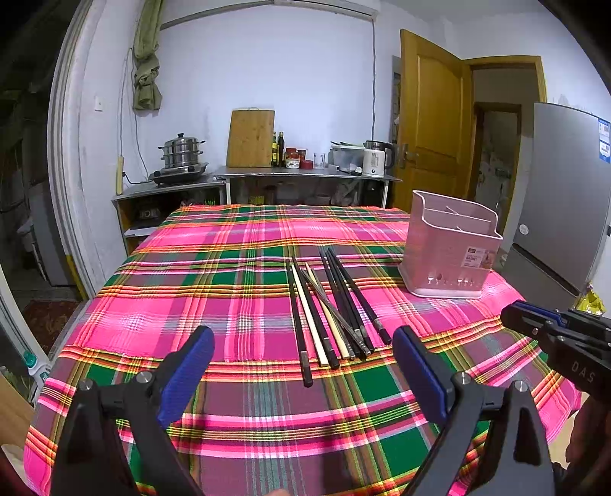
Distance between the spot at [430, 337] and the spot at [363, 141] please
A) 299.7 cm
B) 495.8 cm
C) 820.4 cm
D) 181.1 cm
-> D
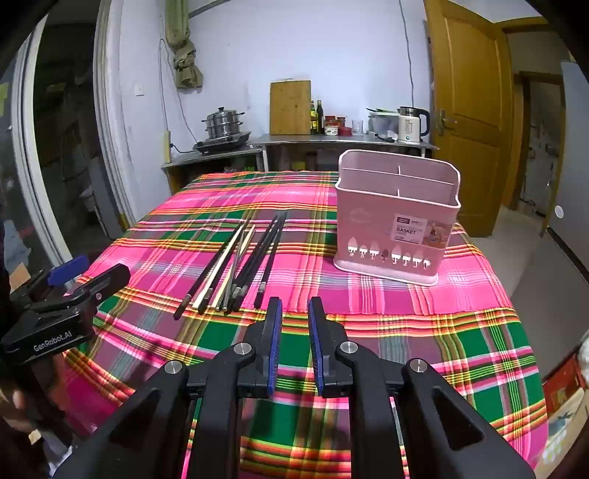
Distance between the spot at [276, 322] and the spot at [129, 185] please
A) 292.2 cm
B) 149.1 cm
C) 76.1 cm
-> B
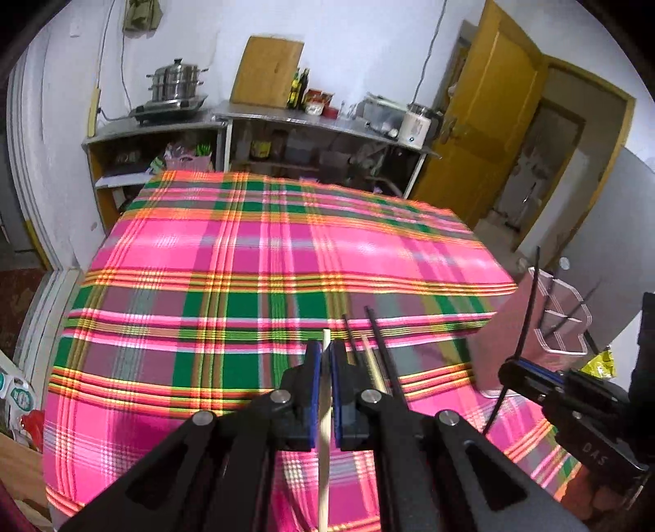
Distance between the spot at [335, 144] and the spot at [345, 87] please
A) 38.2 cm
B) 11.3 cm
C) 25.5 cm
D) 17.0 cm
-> A
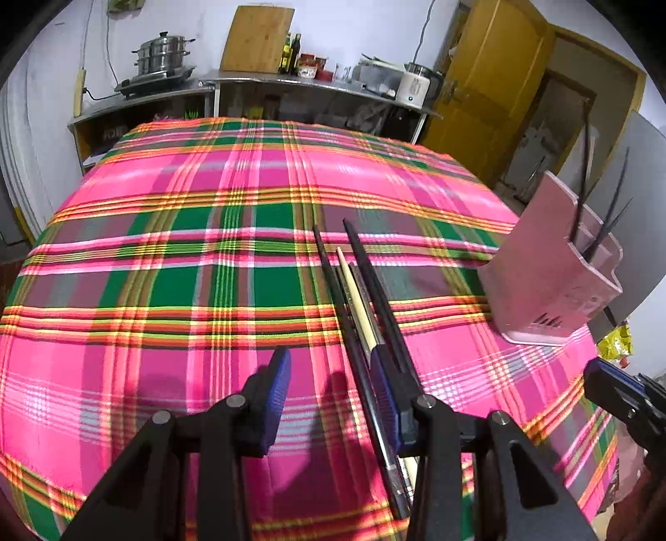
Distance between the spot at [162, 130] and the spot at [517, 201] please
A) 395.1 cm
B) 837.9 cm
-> A
